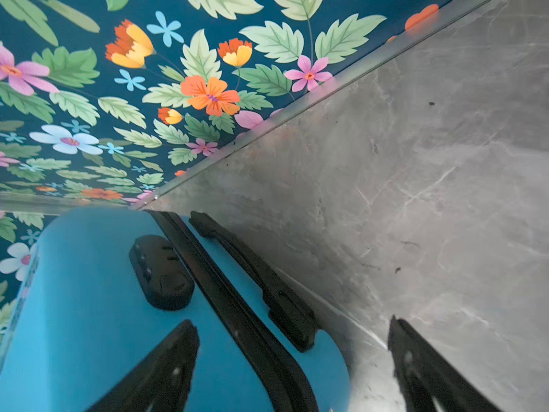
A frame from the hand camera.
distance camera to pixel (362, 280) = 233mm
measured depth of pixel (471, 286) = 176mm
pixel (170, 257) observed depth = 203mm
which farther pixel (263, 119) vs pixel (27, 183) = Pixel (27, 183)
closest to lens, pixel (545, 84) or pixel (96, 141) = Pixel (545, 84)
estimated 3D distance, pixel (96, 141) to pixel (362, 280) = 468mm
